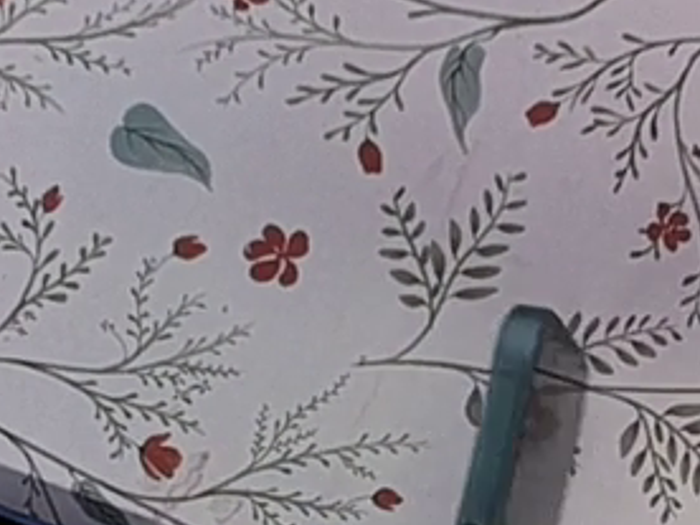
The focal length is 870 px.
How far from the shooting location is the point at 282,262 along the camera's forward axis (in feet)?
0.74

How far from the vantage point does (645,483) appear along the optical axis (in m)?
0.21

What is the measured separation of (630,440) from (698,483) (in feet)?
0.08

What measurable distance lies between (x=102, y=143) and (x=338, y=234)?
0.07 m

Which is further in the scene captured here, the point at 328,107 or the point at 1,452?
the point at 328,107

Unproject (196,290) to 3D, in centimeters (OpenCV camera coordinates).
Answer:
(-4.0, 0.7, 22.3)

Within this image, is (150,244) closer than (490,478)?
No

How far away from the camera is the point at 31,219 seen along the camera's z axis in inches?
8.91

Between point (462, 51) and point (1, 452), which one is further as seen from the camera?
point (462, 51)

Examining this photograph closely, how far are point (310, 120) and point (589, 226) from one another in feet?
0.27

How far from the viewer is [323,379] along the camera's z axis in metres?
0.22

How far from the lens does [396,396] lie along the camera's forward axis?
217 millimetres

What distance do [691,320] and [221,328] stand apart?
0.413ft

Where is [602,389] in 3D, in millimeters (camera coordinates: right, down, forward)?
(66, 33, 218)

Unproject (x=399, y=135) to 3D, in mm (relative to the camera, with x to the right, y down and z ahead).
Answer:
(13, -34, 233)

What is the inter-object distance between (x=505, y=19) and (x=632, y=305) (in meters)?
0.09

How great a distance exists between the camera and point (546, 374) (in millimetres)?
219

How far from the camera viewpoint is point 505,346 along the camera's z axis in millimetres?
211

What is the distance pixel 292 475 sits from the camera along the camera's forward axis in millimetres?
212

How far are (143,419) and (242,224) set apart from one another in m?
0.06

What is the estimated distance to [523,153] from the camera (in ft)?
0.77
